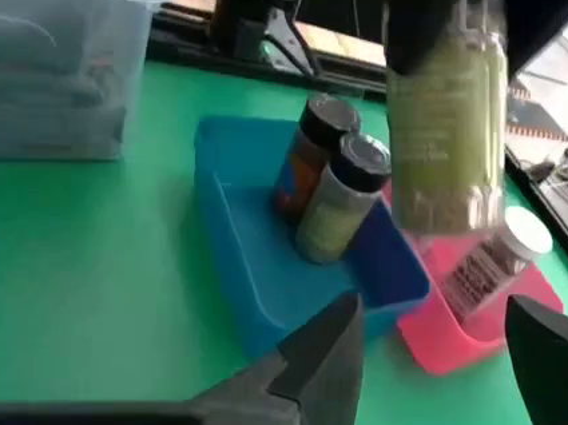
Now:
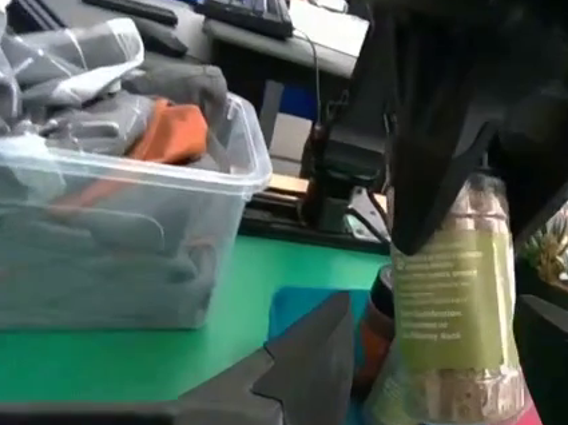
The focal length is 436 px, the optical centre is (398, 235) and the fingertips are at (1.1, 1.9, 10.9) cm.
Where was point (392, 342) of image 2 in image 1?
[323, 170]
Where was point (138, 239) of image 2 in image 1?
[24, 51]
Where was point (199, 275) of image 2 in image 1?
[107, 100]
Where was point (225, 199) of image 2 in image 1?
[125, 8]
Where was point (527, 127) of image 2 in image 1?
out of view
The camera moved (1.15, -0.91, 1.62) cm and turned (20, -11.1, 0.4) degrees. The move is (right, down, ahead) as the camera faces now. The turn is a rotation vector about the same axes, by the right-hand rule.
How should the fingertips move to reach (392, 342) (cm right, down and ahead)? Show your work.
Match in image 1: (323, 170)
Lens distortion: small
With the camera's turn undone = (323, 170) rotated by (-20, 11.1, -0.4) degrees = (409, 324)
Shift in y = 324 - 342 = -18 px
Pixels from centre = 324 - 235 = 89 px
Depth = (focal length × move down - pixels from centre × move ahead) / shift = (436 × (-0.91) - 89 × 1.62) / (-18) = (-396.76 - 144.18) / (-18) = -540.94 / (-18) = 30.1 cm
Right of the camera = (x - centre x) × depth / focal length = (392 - 398) × 30.1 / 436 = -0.4 cm
Down from the camera = (y - centre y) × depth / focal length = (342 - 235) × 30.1 / 436 = 7.4 cm
From the fingertips = (right, down, depth) - fingertips = (-0.4, 7.4, 30.1) - (1.1, 1.9, 10.9) = (-1.5, 5.5, 19.2) cm
Between the fingers? no
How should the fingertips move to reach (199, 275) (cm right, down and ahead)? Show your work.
Match in image 1: (107, 100)
Lens distortion: small, but the parallax is too slight for a reliable depth
Estimated depth ≈ 32.2 cm
Right of the camera = (x - centre x) × depth / focal length = (199 - 398) × 32.2 / 436 = -14.7 cm
Down from the camera = (y - centre y) × depth / focal length = (275 - 235) × 32.2 / 436 = 3.0 cm
From the fingertips = (right, down, depth) - fingertips = (-14.7, 3.0, 32.2) - (1.1, 1.9, 10.9) = (-15.8, 1.1, 21.3) cm
Between the fingers? no
